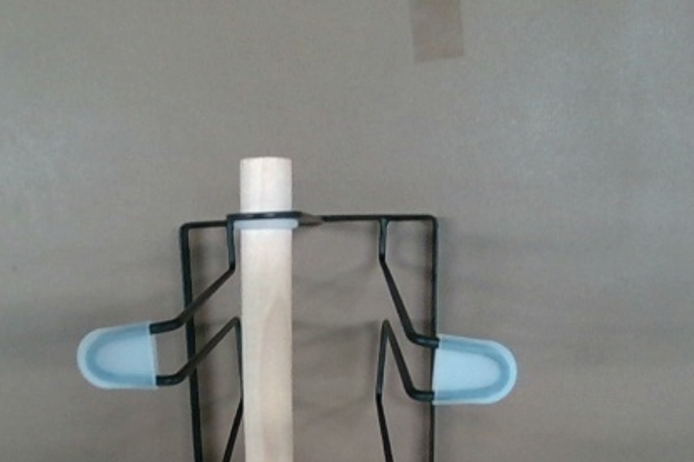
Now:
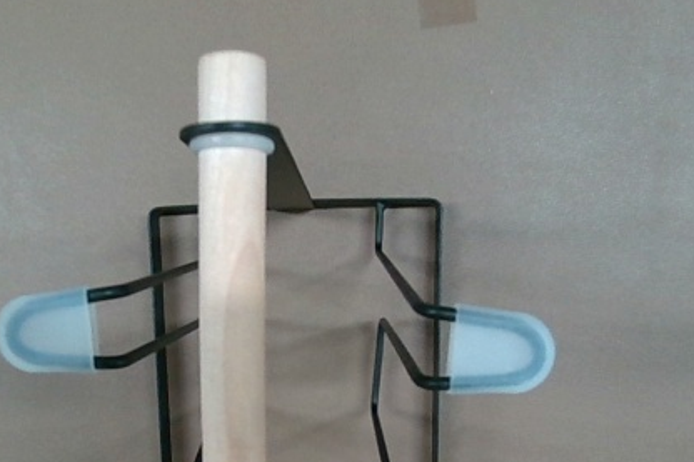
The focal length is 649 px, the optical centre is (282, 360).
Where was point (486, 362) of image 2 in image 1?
[463, 380]
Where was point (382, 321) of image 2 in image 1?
[385, 322]
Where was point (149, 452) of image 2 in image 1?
[177, 435]
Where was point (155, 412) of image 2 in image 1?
[183, 400]
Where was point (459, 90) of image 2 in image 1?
[450, 118]
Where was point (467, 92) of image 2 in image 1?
[458, 120]
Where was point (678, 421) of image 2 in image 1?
[638, 406]
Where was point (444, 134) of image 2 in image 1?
[437, 157]
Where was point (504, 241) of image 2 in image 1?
[489, 250]
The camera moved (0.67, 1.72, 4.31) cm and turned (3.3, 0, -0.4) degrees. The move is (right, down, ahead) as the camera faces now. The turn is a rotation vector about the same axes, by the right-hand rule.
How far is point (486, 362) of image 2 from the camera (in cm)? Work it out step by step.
Same point in image 1: (463, 380)
Lens distortion: small
Without the rotation = (463, 380) rotated by (-3.3, 0, 0.4) degrees = (463, 419)
Parallax in y = 419 − 362 = 57 px
Pixels from centre = 419 − 360 = 59 px
Depth = (focal length × move down − pixels from centre × move ahead) ÷ parallax = (649 × 1.72 − 59 × 4.31) ÷ 57 = (1116.28 − 254.29) ÷ 57 = 861.99 ÷ 57 = 15.1 cm
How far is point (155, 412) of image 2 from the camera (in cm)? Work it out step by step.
Same point in image 1: (183, 400)
Lens distortion: small
Without the rotation = (183, 400) rotated by (-3.3, 0, 0.4) degrees = (182, 437)
Parallax in x = 182 − 155 = 27 px
Pixels from centre = 182 − 282 = -100 px
Depth = (focal length × move right − pixels from centre × move ahead) ÷ parallax = (649 × 0.67 − (-100) × 4.31) ÷ 27 = (434.83 − (-431)) ÷ 27 = 865.83 ÷ 27 = 32.1 cm
